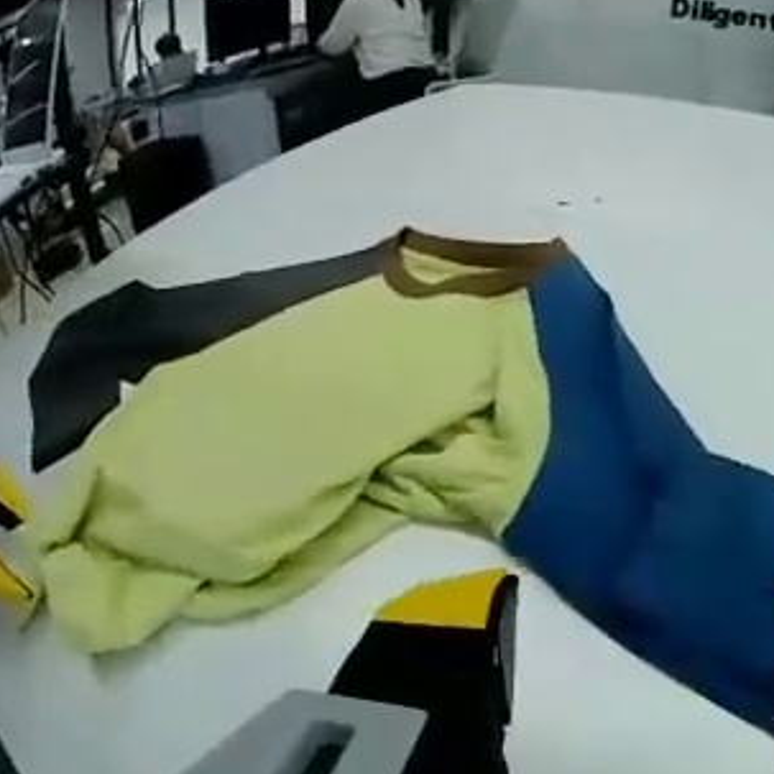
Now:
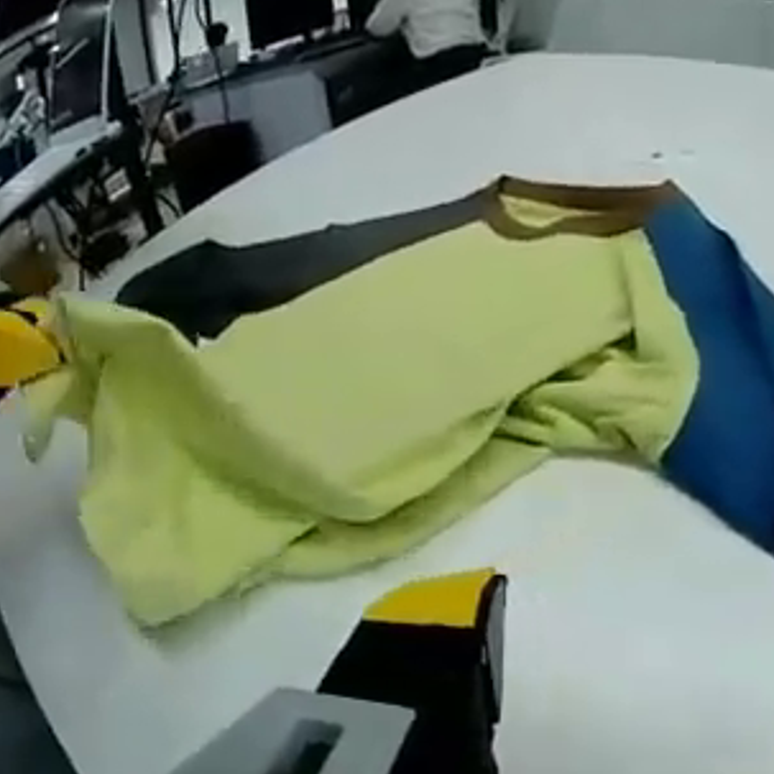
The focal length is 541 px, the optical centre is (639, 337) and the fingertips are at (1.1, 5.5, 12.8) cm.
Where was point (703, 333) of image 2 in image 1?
[564, 402]
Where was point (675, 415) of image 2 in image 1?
[516, 494]
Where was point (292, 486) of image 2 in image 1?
[187, 541]
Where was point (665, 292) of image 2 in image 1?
[535, 358]
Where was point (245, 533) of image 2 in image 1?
[150, 581]
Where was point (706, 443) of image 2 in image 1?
[549, 517]
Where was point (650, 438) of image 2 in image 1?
[492, 514]
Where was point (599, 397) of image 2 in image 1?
[450, 472]
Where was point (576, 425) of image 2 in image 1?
[428, 496]
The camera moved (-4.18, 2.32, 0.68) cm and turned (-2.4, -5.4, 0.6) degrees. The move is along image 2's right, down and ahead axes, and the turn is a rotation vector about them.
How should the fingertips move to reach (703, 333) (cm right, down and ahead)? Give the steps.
In image 1: (564, 402)
Lens distortion: small
Corrected for the turn = (564, 402) rotated by (2.4, 5.4, -0.6) degrees = (616, 379)
Disparity in x = 616 - 703 = -87 px
Pixels from centre = 616 - 639 = -23 px
Depth = (focal length * move right - pixels from centre * move ahead) / disparity = (541 * (-4.18) - (-23) * 0.68) / (-87) = (-2261.38 - (-15.64)) / (-87) = -2245.74 / (-87) = 25.8 cm
Right of the camera = (x - centre x) * depth / focal length = (703 - 639) * 25.8 / 541 = 3.1 cm
Down from the camera = (y - centre y) * depth / focal length = (333 - 337) * 25.8 / 541 = -0.2 cm
From the fingertips = (right, down, depth) - fingertips = (3.1, -0.2, 25.8) - (1.1, 5.5, 12.8) = (2.0, -5.7, 13.0) cm
Between the fingers? no
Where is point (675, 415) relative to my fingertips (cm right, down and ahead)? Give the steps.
In image 1: (516, 494)
Lens distortion: small
Corrected for the turn = (516, 494) rotated by (2.4, 5.4, -0.6) degrees = (571, 468)
Disparity in x = 571 - 675 = -104 px
Pixels from centre = 571 - 639 = -68 px
Depth = (focal length * move right - pixels from centre * move ahead) / disparity = (541 * (-4.18) - (-68) * 0.68) / (-104) = (-2261.38 - (-46.24)) / (-104) = -2215.14 / (-104) = 21.3 cm
Right of the camera = (x - centre x) * depth / focal length = (675 - 639) * 21.3 / 541 = 1.4 cm
Down from the camera = (y - centre y) * depth / focal length = (415 - 337) * 21.3 / 541 = 3.1 cm
From the fingertips = (right, down, depth) - fingertips = (1.4, 3.1, 21.3) - (1.1, 5.5, 12.8) = (0.3, -2.4, 8.5) cm
Between the fingers? no
